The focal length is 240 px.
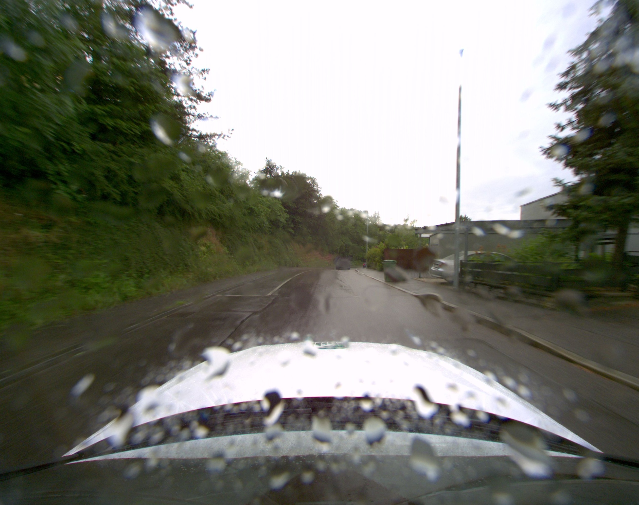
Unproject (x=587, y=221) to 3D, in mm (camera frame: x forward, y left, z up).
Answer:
(5212, -5735, 630)

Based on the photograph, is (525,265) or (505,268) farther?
(505,268)

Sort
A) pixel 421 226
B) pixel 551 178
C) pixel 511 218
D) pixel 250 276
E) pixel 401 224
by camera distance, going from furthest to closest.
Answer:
pixel 401 224
pixel 250 276
pixel 421 226
pixel 511 218
pixel 551 178

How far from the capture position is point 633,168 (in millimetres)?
4910

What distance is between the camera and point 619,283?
5798 mm

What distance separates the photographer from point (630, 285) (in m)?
5.28

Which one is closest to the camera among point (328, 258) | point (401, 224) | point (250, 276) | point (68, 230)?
point (68, 230)

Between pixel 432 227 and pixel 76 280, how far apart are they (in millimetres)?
12077

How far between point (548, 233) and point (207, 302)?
32.3 ft

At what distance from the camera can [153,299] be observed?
7.08 meters

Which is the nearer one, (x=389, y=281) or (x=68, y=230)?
(x=68, y=230)

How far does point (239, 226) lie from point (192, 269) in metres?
9.10

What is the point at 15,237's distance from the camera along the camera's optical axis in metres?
4.99

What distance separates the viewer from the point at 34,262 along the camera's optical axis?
506 cm

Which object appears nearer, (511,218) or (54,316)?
(54,316)

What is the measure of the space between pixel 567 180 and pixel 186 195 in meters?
13.3

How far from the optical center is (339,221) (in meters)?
68.2

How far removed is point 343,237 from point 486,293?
211ft

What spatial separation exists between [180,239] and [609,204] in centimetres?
1322

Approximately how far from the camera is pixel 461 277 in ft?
27.3

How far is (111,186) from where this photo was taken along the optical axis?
709cm

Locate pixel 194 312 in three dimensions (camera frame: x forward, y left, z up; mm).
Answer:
(5908, 3190, -1497)

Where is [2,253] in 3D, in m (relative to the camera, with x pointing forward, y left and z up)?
(4.65, 6.26, -0.05)
